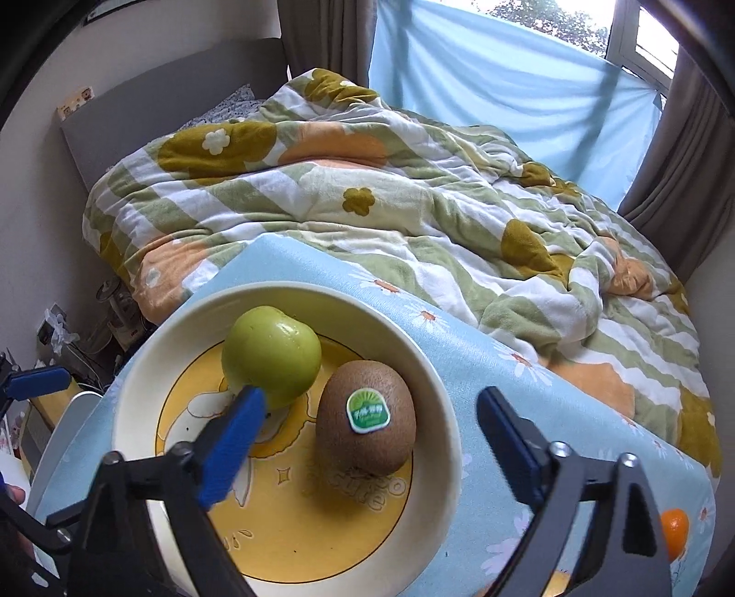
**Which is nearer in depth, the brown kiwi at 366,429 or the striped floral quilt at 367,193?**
brown kiwi

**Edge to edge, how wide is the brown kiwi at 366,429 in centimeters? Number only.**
4.8

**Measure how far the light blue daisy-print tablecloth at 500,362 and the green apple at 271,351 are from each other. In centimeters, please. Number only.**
15.6

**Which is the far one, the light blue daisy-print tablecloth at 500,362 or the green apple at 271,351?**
light blue daisy-print tablecloth

